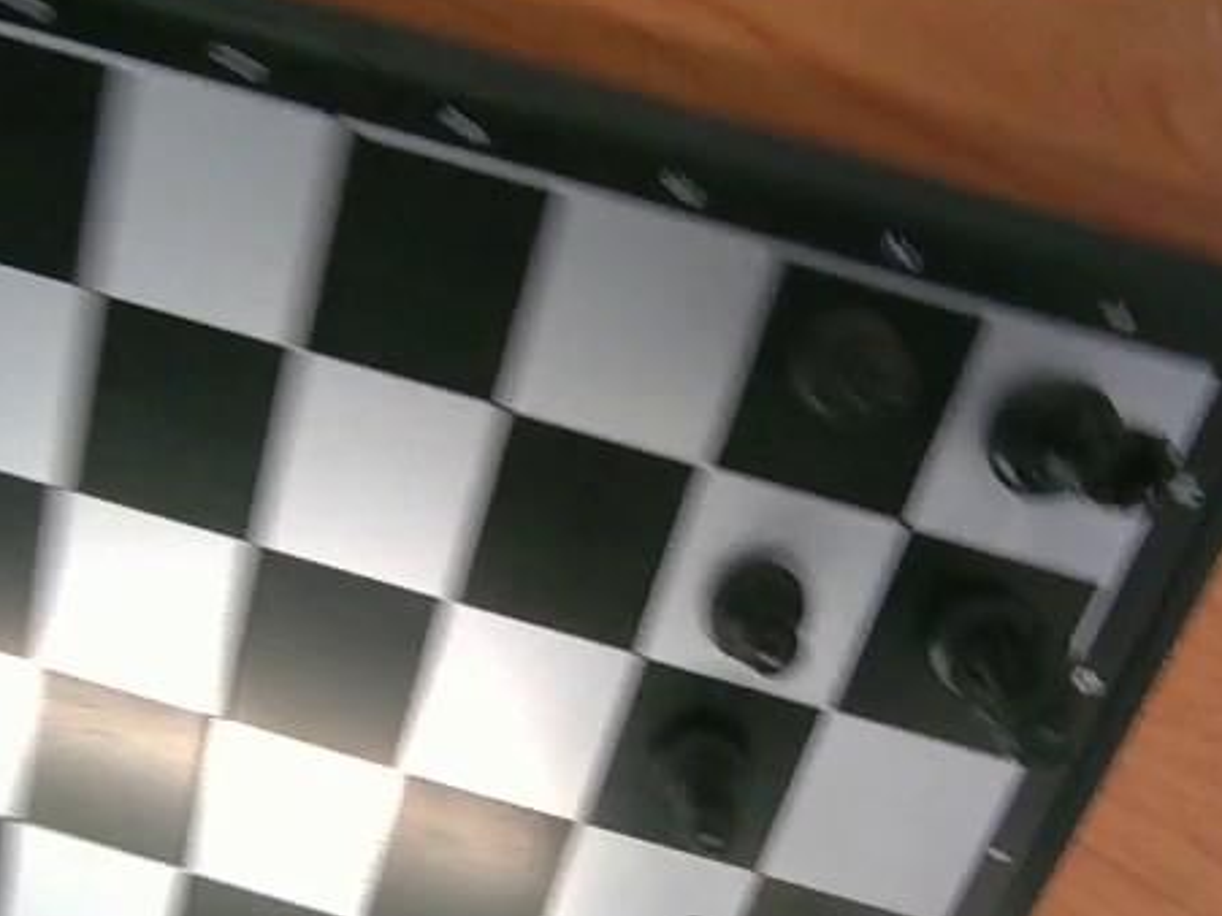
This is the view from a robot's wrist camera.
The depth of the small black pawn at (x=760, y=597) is 15 cm.
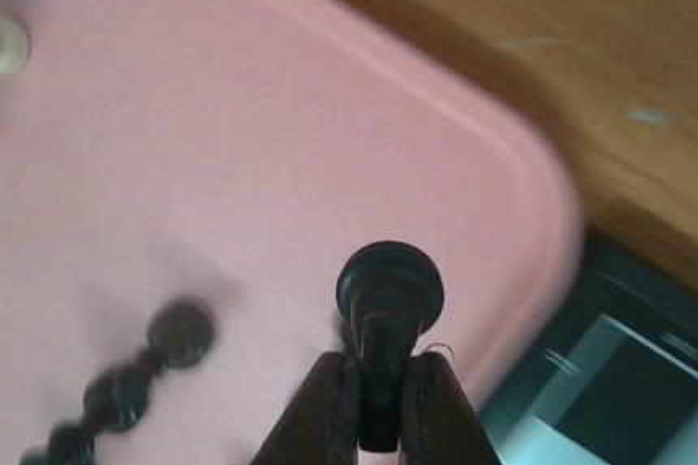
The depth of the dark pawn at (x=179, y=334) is 18 cm.
